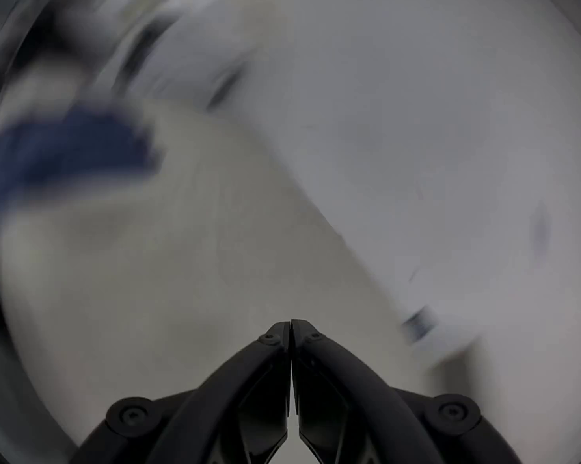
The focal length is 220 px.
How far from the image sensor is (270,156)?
1.00m

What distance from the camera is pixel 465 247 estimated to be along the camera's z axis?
88.0cm

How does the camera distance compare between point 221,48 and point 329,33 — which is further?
point 329,33

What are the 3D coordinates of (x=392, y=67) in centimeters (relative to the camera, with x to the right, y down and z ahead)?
(53.4, -86.0, 88.8)

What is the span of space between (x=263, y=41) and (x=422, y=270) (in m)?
1.50

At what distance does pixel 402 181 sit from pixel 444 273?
51.3 cm

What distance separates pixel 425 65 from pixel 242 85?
1079 millimetres

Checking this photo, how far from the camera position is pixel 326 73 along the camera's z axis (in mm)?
1014

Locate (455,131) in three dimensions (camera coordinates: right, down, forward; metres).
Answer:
(0.789, -0.476, 0.809)

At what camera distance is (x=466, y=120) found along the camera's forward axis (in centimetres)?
76.9

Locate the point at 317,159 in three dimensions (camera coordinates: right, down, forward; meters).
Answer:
(0.145, -0.394, 1.177)

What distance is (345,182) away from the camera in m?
1.14

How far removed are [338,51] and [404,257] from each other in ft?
3.89

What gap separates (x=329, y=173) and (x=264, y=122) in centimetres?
48.4

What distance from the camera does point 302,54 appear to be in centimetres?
101.4

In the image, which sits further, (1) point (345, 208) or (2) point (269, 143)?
(1) point (345, 208)

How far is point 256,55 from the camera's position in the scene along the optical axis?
1036mm

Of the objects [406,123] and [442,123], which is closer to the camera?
[442,123]

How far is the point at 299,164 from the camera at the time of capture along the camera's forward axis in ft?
3.99

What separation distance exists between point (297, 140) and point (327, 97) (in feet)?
0.97

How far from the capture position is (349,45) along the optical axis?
3.067ft
